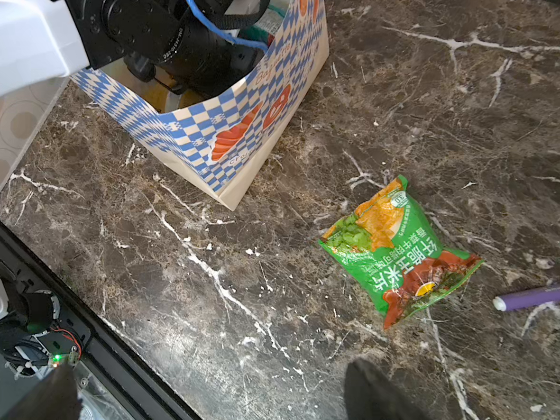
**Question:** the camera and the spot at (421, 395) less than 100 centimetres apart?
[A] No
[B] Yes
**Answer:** [B] Yes

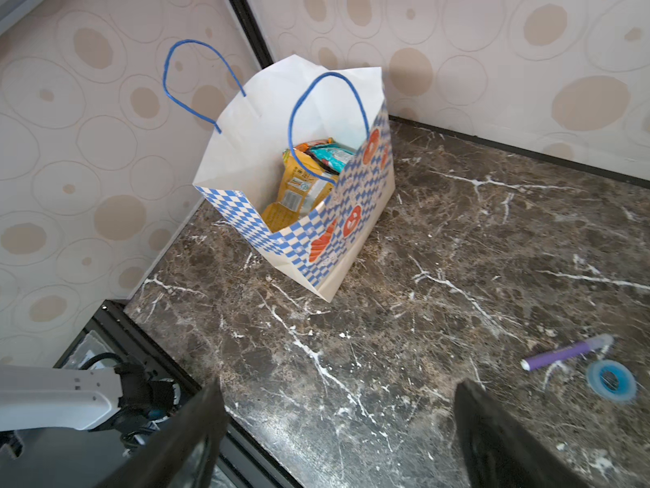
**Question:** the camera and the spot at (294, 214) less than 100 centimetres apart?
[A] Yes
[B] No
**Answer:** [A] Yes

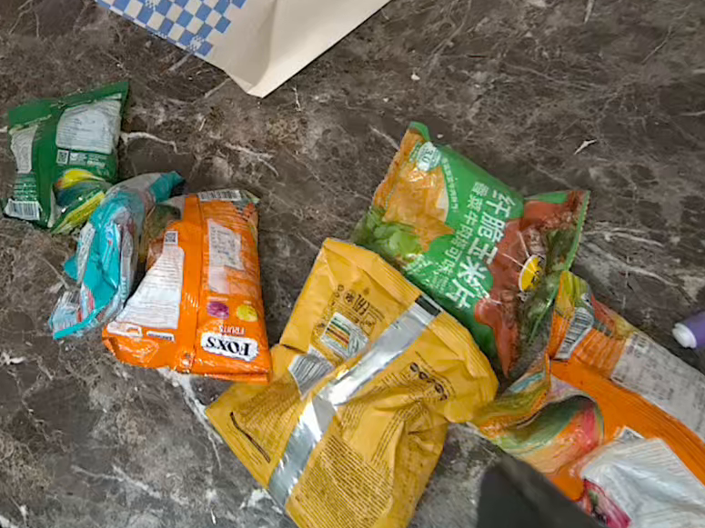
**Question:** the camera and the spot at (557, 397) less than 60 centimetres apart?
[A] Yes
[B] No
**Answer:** [A] Yes

